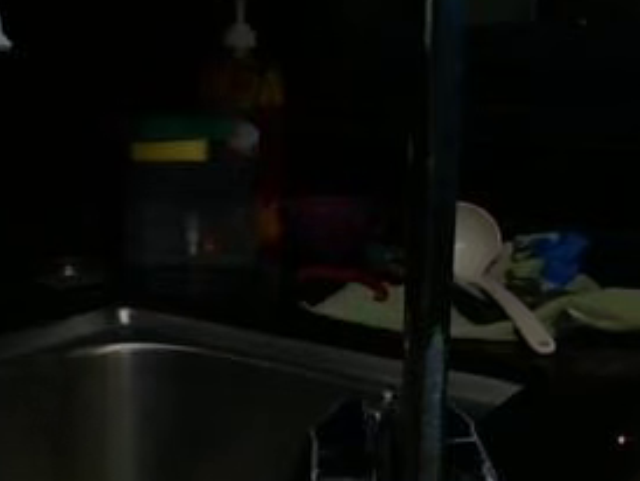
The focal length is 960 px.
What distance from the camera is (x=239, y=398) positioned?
72.9 centimetres

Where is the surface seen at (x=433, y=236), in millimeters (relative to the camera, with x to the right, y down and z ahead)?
(8, 0, 68)

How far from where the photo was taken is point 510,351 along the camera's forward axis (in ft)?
2.233

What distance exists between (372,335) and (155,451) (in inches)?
7.83

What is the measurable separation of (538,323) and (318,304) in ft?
0.578

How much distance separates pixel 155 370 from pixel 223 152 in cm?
25.6

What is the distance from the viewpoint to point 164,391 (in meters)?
0.754

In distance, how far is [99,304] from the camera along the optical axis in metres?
0.808

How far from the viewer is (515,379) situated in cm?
64.0

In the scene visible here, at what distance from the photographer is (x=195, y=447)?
2.439 feet

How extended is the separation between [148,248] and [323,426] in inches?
32.96

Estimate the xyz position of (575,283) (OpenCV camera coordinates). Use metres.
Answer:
(0.212, 0.035, 0.799)

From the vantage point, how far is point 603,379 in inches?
24.43

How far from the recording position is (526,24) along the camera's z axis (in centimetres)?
93.3

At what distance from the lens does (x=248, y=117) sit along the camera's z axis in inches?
38.16

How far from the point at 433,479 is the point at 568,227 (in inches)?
33.42

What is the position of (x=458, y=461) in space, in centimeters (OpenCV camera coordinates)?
(1.2, 2.0, 8.4)
